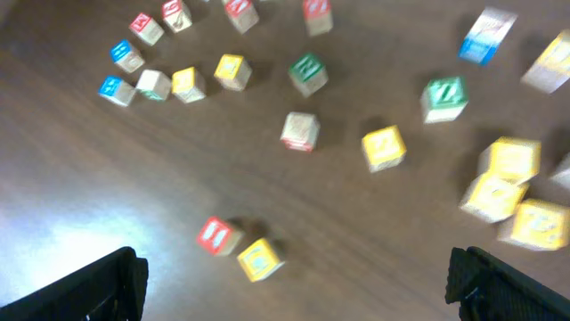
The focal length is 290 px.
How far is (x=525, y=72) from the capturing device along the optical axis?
297 millimetres

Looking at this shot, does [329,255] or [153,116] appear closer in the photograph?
[329,255]

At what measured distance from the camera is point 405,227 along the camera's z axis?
11.19 inches

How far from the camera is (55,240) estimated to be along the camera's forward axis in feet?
1.312

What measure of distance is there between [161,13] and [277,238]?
1.381 feet

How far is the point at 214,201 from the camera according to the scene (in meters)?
0.350

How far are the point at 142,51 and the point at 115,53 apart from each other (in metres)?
0.044

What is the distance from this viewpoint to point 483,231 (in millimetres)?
265

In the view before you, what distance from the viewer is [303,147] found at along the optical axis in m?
0.329

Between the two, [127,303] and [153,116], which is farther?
[153,116]

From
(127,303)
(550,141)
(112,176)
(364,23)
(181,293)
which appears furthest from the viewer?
(112,176)

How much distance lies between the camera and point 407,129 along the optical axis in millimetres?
313

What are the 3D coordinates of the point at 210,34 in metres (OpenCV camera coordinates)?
(-0.109, -0.190, 0.437)

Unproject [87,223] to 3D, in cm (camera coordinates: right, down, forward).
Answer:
(-26.7, 8.8, 39.3)

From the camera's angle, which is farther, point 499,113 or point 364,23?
point 364,23

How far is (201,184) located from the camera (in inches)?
14.27

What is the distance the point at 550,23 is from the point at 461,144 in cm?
16.4

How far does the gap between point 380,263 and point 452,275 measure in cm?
21.1

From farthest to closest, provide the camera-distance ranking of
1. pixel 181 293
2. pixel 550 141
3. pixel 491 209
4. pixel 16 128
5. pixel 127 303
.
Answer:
pixel 16 128 > pixel 181 293 > pixel 550 141 > pixel 491 209 > pixel 127 303

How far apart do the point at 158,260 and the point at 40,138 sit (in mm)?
320

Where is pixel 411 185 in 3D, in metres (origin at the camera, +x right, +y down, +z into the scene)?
(0.133, 0.026, 0.295)

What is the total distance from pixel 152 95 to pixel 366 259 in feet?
1.171

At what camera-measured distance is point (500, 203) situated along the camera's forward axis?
0.795 ft
